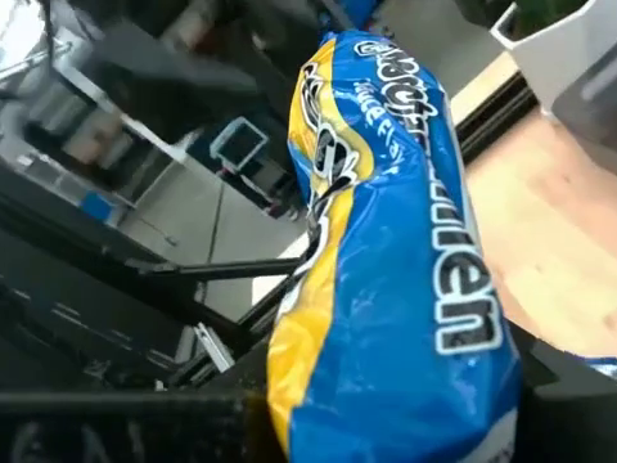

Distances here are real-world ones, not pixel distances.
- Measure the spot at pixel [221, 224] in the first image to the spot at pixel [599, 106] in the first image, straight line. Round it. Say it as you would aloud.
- Three hundred seventy-seven centimetres
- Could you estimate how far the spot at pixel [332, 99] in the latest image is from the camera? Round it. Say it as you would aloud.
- Eleven centimetres
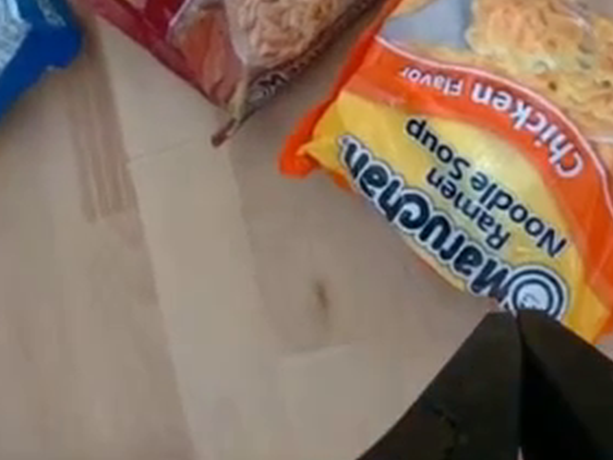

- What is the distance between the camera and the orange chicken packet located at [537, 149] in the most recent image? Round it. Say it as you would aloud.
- Twenty-three centimetres
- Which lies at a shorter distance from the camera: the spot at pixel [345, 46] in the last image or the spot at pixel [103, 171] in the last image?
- The spot at pixel [345, 46] in the last image
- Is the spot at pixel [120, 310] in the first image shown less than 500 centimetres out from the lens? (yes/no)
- Yes
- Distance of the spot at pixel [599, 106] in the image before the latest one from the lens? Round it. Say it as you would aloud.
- Forty-two centimetres
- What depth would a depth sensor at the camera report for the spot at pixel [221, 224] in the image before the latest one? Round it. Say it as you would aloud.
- Four hundred two centimetres
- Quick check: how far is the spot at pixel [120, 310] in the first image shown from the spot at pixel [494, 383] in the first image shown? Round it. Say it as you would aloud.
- Three hundred twenty-one centimetres
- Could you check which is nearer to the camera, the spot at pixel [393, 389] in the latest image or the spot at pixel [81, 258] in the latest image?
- The spot at pixel [393, 389] in the latest image
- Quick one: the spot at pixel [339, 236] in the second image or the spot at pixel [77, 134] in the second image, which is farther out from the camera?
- The spot at pixel [77, 134] in the second image
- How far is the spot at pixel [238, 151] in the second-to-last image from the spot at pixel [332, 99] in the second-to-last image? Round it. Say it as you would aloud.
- Two hundred sixty-two centimetres
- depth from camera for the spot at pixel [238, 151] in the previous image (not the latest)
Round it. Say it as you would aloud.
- Two hundred sixty-four centimetres
